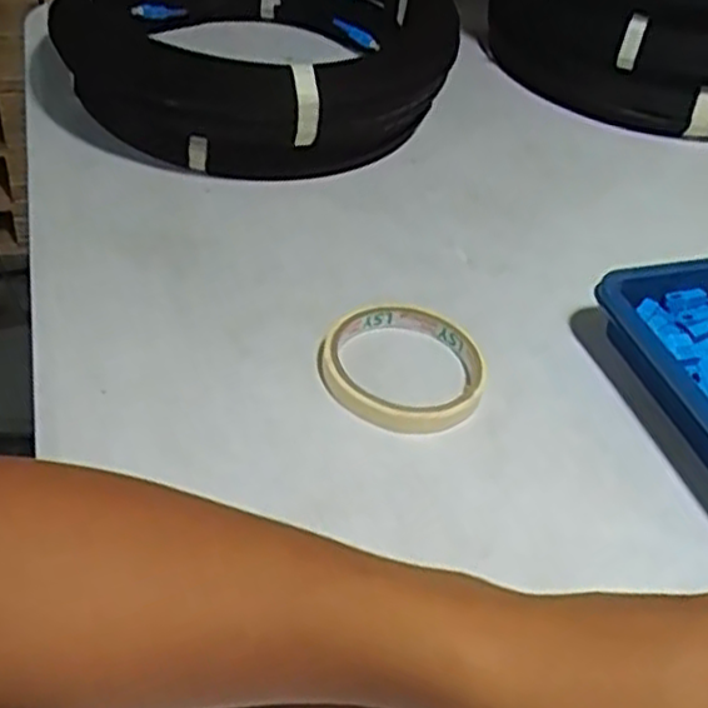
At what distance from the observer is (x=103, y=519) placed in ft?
1.009

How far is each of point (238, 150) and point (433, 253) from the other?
14.8 cm

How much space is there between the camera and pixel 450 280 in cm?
54.4

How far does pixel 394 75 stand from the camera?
56.1cm

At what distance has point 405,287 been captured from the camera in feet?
1.725

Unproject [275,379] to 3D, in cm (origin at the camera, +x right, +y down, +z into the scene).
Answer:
(-4.2, 1.4, 45.9)

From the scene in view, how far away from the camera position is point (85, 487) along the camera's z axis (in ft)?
1.057

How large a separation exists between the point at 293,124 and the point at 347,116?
3.9 centimetres

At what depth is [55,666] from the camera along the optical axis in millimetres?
292

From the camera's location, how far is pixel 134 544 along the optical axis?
0.983ft

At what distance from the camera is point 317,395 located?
0.454m

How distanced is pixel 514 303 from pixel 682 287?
9.8 cm

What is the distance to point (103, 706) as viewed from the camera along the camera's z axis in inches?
11.89

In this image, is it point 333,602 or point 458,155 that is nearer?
point 333,602

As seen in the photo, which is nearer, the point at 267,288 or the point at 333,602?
the point at 333,602

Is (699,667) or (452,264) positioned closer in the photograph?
(699,667)

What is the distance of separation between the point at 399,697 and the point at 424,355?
22.7cm

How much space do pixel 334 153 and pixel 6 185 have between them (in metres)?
1.139

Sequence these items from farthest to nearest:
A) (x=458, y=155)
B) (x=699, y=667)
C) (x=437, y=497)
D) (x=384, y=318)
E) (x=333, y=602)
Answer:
(x=458, y=155), (x=384, y=318), (x=437, y=497), (x=333, y=602), (x=699, y=667)

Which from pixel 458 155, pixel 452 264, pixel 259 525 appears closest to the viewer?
pixel 259 525

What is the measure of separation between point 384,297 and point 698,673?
11.40 inches

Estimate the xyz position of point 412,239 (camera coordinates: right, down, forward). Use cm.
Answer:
(3.8, -7.5, 56.0)

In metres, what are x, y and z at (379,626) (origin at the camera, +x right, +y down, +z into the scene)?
(0.008, 0.090, 0.288)
